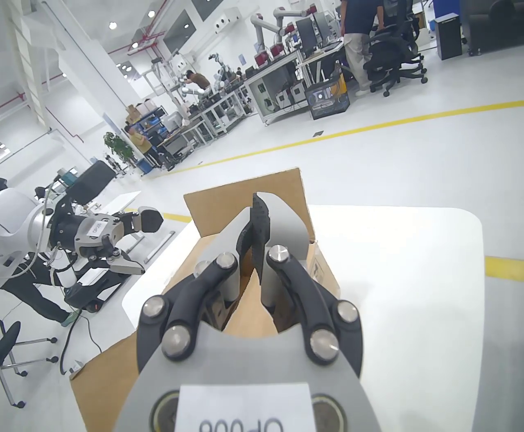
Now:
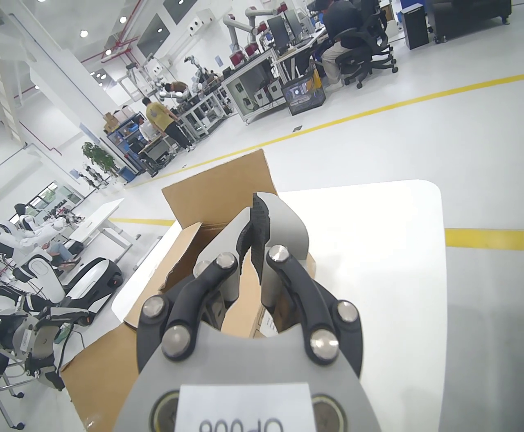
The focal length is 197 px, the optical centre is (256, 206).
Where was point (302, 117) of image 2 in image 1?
[324, 122]
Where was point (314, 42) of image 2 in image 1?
[342, 46]
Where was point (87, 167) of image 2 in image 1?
[107, 156]
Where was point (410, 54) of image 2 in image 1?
[442, 65]
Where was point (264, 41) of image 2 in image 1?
[290, 43]
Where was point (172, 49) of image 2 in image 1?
[197, 46]
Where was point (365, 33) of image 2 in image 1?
[399, 39]
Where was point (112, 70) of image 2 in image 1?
[137, 63]
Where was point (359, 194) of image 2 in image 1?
[392, 217]
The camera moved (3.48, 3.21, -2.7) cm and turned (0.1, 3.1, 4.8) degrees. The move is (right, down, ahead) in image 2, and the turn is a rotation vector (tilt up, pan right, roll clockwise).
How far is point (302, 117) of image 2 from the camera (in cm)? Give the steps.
In image 1: (324, 122)
Lens distortion: small
With the camera's turn undone = (324, 122) rotated by (-0.1, -3.1, -4.8) degrees = (305, 119)
Disparity in x = 305 - 302 = 3 px, too small to triangulate
Depth ≈ 276.4 cm
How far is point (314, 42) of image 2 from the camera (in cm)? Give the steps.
In image 1: (342, 46)
Lens distortion: too large to triangulate
Depth ≈ 254.5 cm
